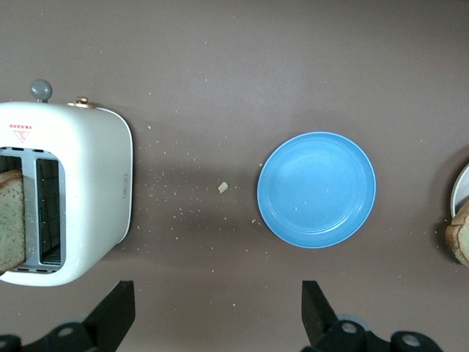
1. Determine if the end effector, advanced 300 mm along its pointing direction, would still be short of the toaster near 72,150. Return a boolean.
false
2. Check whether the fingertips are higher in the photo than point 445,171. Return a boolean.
False.
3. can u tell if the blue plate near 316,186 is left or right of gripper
I'd say right.
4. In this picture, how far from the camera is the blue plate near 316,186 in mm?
The blue plate near 316,186 sits about 486 mm away.
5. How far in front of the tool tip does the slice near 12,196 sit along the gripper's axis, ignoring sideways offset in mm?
151 mm.
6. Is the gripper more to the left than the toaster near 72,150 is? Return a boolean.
false
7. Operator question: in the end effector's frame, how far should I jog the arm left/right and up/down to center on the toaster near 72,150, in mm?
It's 174 mm to the left and 80 mm up.
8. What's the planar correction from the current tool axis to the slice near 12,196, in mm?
The in-plane displacement from the gripper axis to the slice near 12,196 amounts to 239 mm to the left and 30 mm up.
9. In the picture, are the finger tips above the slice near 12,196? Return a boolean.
False.
